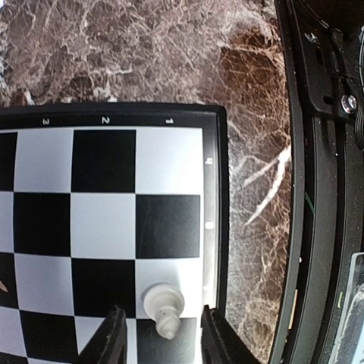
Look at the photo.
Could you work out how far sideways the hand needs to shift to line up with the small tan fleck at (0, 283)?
Left by 87 mm

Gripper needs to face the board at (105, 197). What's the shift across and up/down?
Left by 28 mm, then up by 31 mm

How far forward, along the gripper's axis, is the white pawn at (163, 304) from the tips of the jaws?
12 mm

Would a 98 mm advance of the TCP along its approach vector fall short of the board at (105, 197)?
No

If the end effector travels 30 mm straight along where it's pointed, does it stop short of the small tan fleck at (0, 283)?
No

